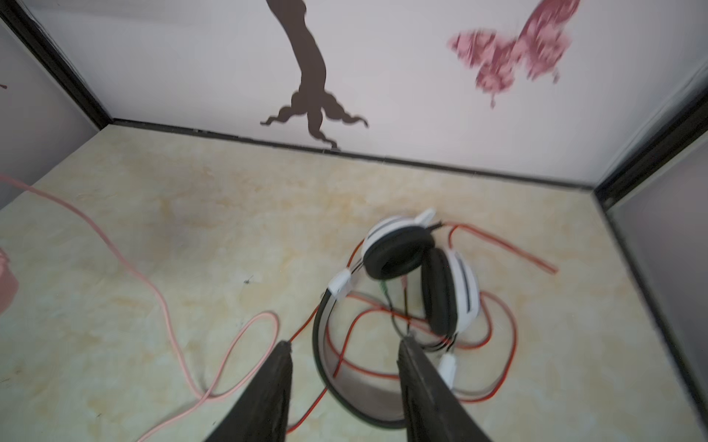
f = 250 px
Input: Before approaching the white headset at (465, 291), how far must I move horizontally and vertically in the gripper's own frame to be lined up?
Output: 13.7 cm right; 11.1 cm down
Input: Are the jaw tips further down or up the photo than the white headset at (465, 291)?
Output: down
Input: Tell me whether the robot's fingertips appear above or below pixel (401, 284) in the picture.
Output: below
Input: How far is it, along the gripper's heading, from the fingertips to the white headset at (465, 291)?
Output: 14.2 cm
